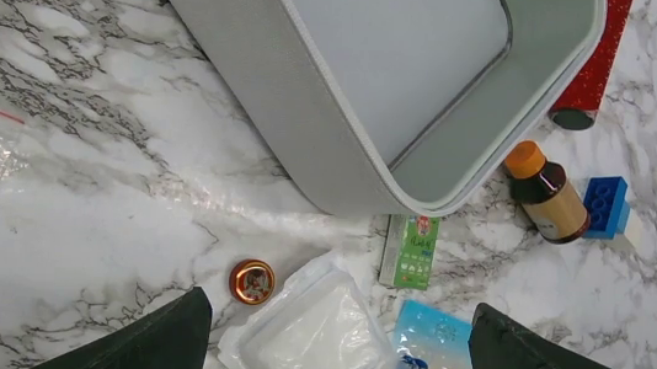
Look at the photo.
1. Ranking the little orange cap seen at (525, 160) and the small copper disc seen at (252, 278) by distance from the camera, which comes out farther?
The little orange cap.
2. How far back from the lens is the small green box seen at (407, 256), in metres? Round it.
0.33 metres.
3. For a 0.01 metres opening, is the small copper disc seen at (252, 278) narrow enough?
No.
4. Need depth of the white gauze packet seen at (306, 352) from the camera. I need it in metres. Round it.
0.28 metres.
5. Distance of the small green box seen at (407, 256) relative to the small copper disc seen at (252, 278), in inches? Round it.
4 inches.
